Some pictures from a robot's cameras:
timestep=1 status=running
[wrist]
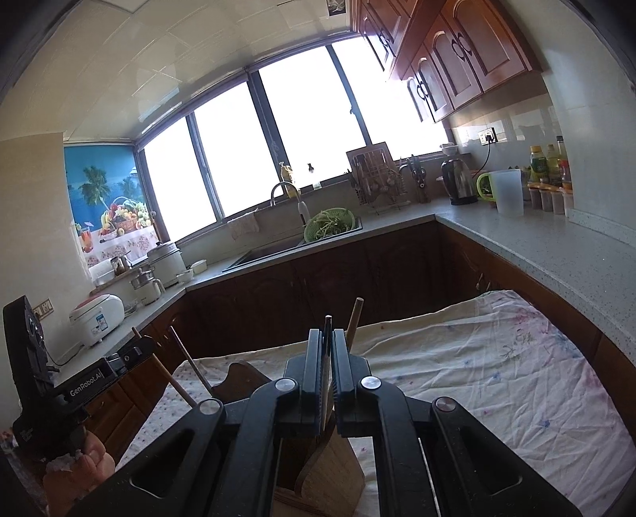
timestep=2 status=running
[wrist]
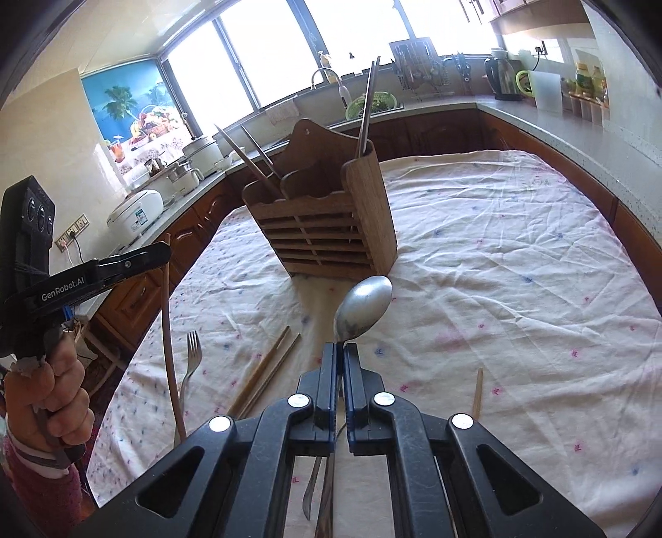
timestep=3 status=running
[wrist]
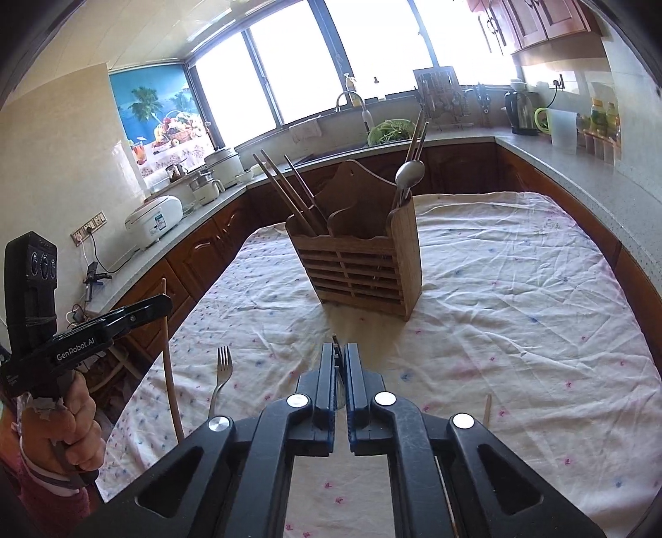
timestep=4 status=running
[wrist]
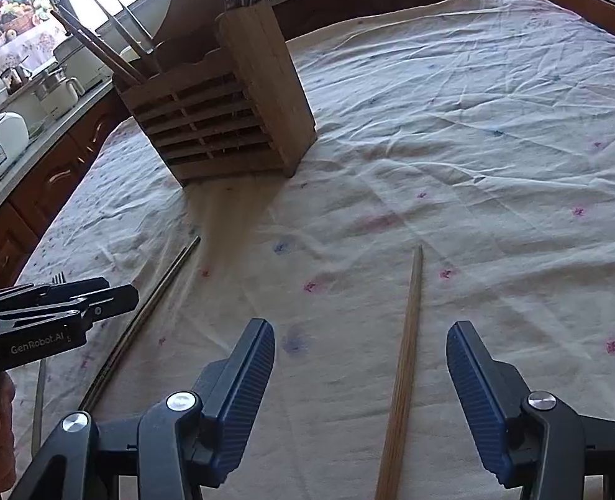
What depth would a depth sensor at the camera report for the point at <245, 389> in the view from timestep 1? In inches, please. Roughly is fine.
About 7in from the camera.
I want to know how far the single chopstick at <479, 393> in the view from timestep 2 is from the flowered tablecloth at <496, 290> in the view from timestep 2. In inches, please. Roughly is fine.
It's about 4in.
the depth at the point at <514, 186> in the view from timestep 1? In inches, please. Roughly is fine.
24in from the camera.
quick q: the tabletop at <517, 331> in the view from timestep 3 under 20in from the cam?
yes
